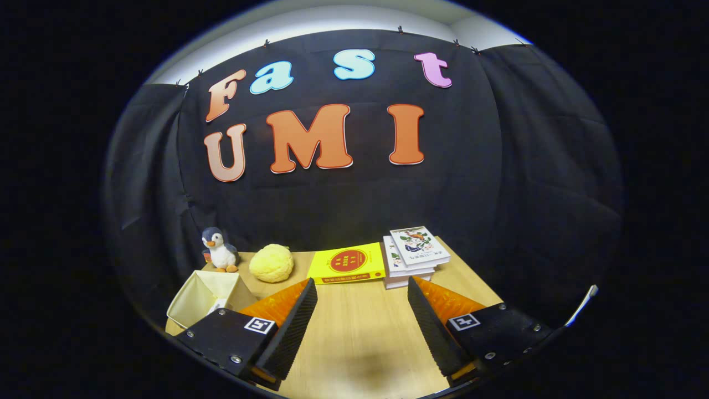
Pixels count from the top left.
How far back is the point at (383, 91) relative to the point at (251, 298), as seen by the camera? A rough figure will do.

0.22 meters

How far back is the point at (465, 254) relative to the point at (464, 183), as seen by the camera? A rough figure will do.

0.12 meters

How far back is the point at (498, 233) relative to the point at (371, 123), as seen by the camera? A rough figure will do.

0.10 meters

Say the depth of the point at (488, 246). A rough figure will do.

0.82 meters

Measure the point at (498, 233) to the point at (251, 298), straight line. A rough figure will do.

1.11 meters

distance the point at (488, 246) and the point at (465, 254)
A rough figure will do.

0.16 meters

